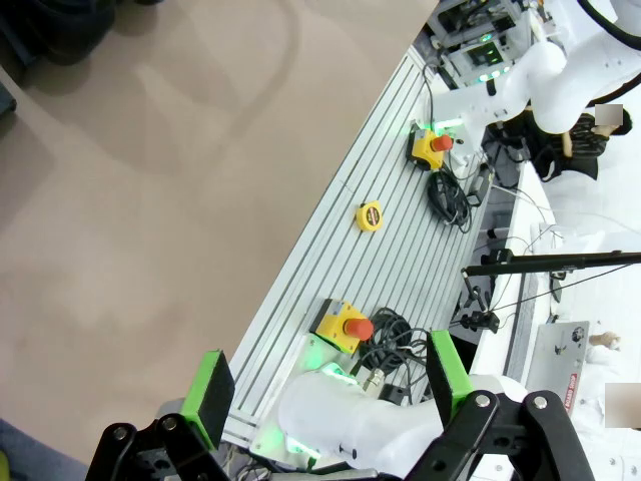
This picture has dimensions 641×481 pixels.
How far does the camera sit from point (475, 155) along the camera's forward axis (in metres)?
1.08

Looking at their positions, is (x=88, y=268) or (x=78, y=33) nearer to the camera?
(x=78, y=33)

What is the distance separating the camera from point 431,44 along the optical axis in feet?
7.82

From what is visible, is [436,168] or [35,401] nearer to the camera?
[35,401]

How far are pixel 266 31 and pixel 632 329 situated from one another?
6.774ft

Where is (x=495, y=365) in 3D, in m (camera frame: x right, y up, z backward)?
(0.490, -0.336, -0.915)

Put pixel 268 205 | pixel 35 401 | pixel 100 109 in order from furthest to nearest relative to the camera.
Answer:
pixel 268 205 → pixel 100 109 → pixel 35 401

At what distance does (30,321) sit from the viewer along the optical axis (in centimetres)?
27.3

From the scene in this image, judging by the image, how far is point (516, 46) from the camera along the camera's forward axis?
2153 millimetres

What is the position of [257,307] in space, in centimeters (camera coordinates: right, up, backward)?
(-8.0, -7.5, -44.1)

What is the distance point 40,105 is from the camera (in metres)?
0.28

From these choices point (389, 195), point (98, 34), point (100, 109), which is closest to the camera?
point (98, 34)

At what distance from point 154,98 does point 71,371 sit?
0.31 metres

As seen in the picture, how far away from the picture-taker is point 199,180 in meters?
0.40

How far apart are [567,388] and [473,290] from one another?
1.845 ft

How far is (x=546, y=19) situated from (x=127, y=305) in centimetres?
299.3

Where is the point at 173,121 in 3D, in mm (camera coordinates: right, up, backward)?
(-171, 144, -379)

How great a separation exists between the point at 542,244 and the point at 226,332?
116.7 centimetres

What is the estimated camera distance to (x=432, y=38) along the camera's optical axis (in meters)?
2.36

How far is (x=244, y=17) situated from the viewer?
438mm

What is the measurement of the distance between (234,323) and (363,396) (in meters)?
0.26

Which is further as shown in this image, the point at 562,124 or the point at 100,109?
the point at 562,124

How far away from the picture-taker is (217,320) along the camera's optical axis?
1.334 ft
